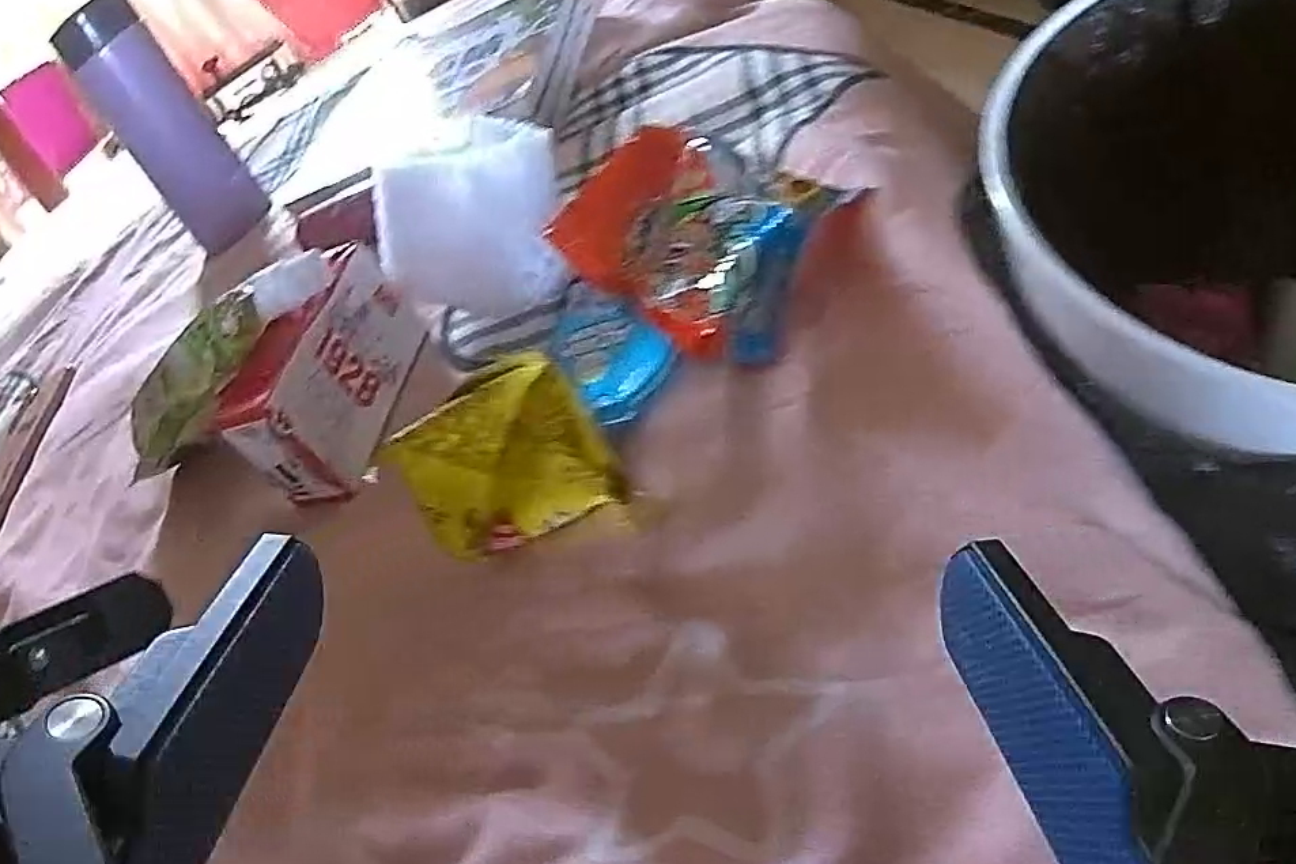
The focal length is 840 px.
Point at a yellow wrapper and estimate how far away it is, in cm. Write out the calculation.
Pixel: (513, 461)
Edges: (425, 514), (586, 416)
Size in pixels = √((586 − 425)² + (514 − 416)²) = 188 px
True size ≈ 4.2 cm
Depth = focal length × true size / size in pixels = 840 × 4.2 / 188 = 18.8 cm
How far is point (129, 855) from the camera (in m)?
0.054
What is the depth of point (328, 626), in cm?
21.0
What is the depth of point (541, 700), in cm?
16.5
